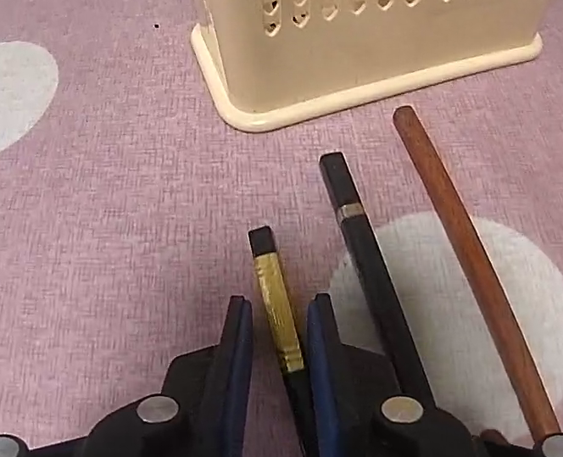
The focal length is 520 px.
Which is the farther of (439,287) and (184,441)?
(439,287)

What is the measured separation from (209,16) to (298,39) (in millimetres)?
28

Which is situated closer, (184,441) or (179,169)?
(184,441)

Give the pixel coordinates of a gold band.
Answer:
(274, 298)

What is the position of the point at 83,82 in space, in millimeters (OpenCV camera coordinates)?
(-74, -54, 180)

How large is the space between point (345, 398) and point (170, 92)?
128 mm

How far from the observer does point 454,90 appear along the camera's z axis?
17.2 centimetres

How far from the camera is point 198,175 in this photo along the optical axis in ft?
0.513

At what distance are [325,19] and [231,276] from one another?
0.248ft

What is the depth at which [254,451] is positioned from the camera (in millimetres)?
116

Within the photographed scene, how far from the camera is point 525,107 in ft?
0.553

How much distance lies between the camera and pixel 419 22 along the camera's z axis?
14.9cm

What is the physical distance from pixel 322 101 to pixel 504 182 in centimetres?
6.4

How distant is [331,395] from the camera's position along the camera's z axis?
0.279ft

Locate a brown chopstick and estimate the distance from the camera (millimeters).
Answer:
(465, 263), 137 millimeters

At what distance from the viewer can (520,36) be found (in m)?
0.172

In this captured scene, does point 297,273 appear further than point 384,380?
Yes

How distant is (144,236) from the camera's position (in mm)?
146

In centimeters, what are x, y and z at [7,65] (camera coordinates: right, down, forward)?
(-11.5, -6.5, 18.7)
